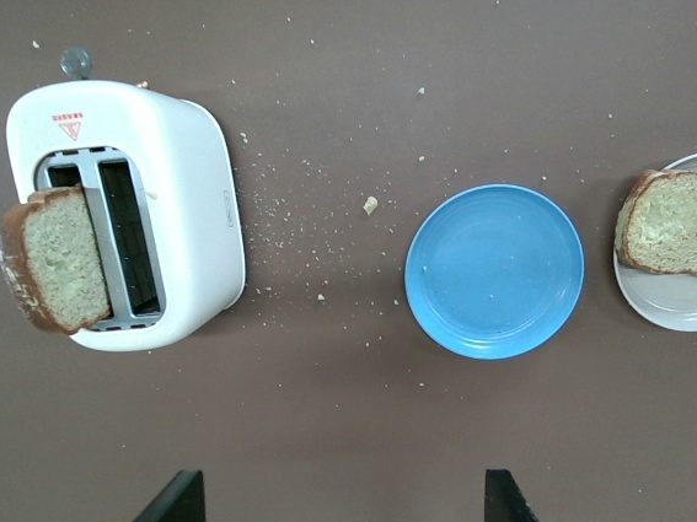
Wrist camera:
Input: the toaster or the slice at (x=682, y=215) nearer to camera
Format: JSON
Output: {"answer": "toaster"}
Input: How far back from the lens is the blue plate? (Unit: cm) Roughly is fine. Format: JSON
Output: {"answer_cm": 54}
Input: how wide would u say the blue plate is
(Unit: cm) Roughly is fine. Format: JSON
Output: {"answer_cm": 20}
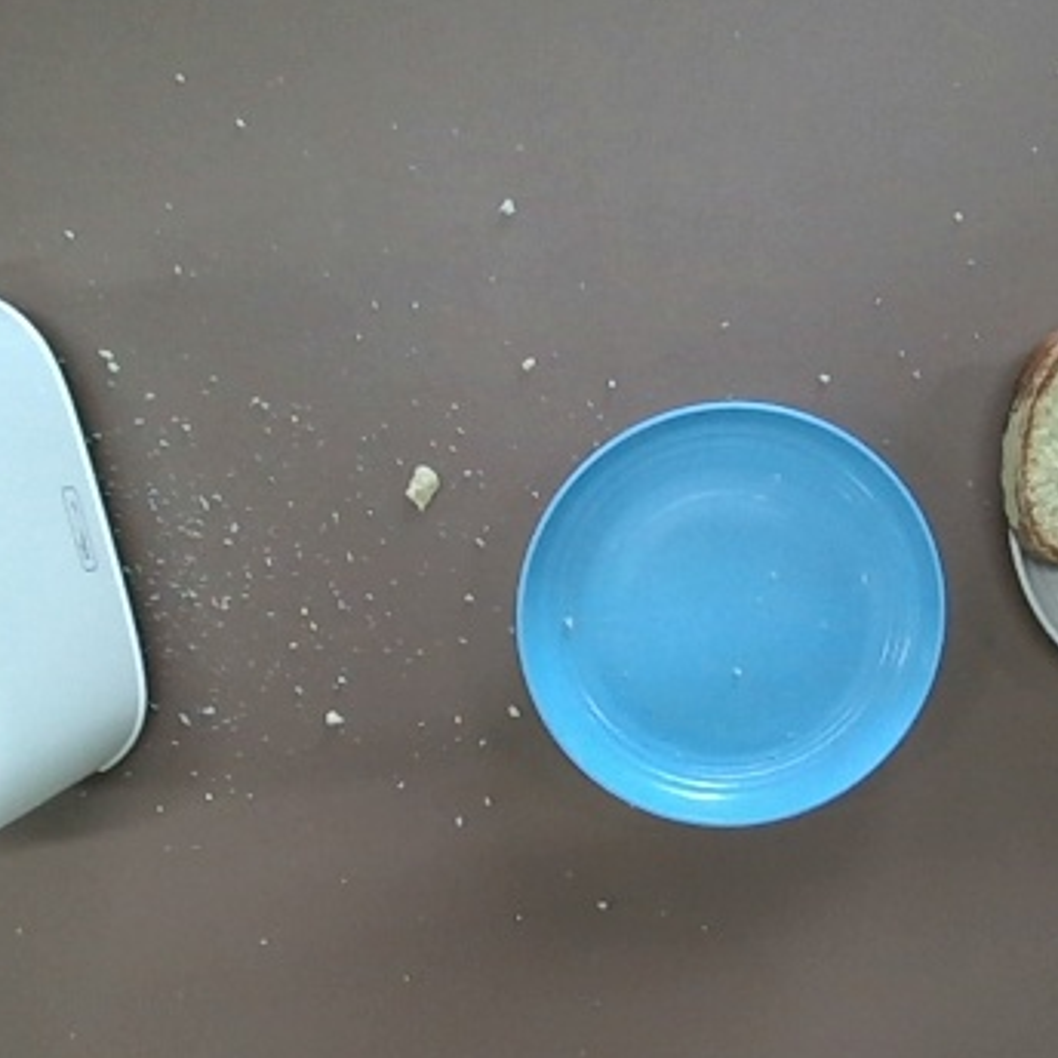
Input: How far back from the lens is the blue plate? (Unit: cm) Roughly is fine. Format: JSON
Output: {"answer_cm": 57}
